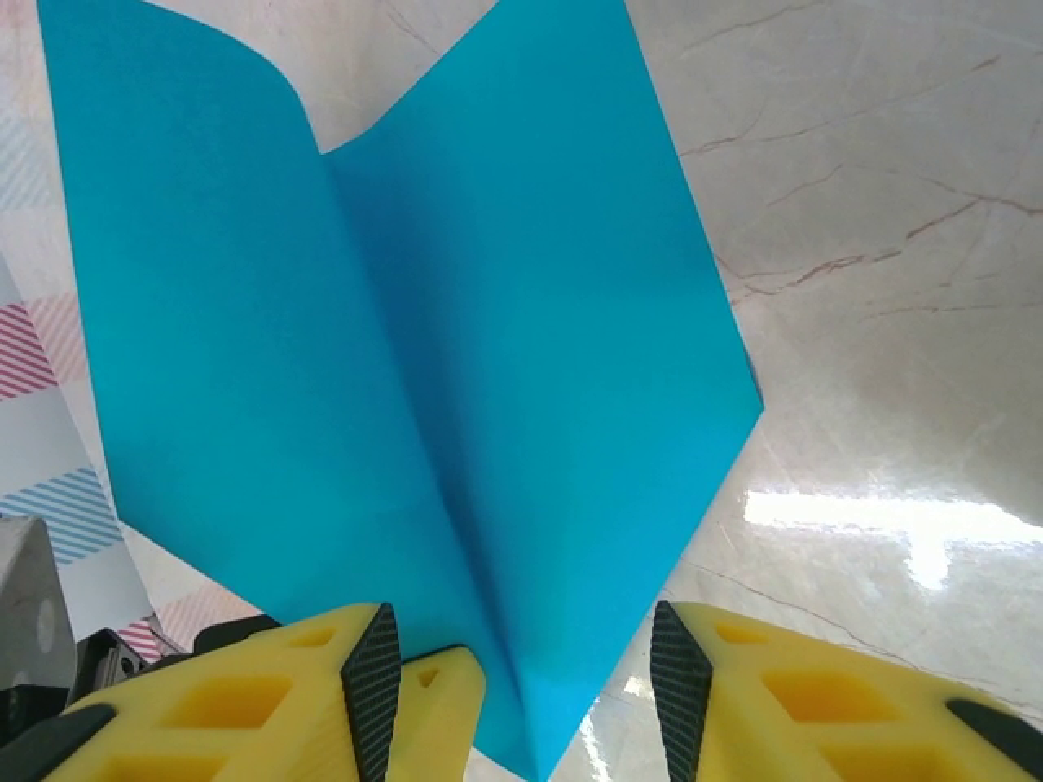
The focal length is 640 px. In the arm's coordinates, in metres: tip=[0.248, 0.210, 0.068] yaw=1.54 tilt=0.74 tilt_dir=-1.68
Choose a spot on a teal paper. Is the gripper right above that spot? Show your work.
Teal paper: at (440, 357)
Where the gripper would land: (714, 475)
Gap right in the image ≈ -0.073 m
Gap up in the image ≈ 0.012 m
Image right, in the arm's axes = (cos(yaw), sin(yaw)) = (cos(1.54), sin(1.54)) = (0.031, 1.000)
Image up, in the arm's axes = (-sin(yaw), cos(yaw)) = (-1.000, 0.031)
Move = gap right × image right + gap up × image up = -0.073 × (0.031, 1.000) + 0.012 × (-1.000, 0.031) = (-0.014, -0.073) m
New position = tip + move = (0.248, 0.210) + (-0.014, -0.073) = (0.234, 0.137) m
Distance to move = √((-0.014)² + (-0.073)²) = 0.074 m
Lined up (within 0.02 m)? 0.074 ≥ 0.02, so no
